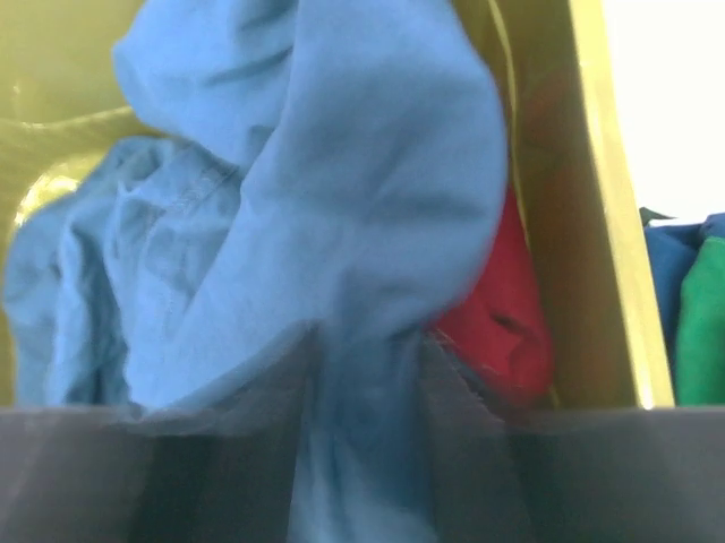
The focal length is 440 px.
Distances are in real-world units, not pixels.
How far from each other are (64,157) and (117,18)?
0.139 m

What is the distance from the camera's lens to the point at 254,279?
139 millimetres

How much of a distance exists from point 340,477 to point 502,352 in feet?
0.268

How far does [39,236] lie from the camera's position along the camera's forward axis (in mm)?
287

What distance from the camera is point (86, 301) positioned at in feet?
0.737

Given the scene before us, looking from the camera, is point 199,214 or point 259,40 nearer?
point 259,40

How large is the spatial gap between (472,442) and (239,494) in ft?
0.123

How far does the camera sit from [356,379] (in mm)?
122

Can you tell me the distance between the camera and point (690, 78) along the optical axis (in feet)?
0.891

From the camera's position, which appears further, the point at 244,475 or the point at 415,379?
the point at 415,379

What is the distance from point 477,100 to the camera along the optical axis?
122 mm

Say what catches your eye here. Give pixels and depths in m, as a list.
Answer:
- teal-blue t-shirt (330,192): 0.133 m
- red t-shirt (499,322): 0.174 m

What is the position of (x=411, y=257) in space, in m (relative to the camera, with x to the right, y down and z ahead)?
(0.013, -0.005, 0.126)

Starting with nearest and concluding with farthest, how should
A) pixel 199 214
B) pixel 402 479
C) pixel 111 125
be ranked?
1. pixel 402 479
2. pixel 199 214
3. pixel 111 125

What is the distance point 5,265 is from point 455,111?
1.099ft

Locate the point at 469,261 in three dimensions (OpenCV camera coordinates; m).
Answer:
(0.030, -0.003, 0.127)

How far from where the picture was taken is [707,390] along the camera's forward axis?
0.197 metres

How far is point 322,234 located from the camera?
0.132 m
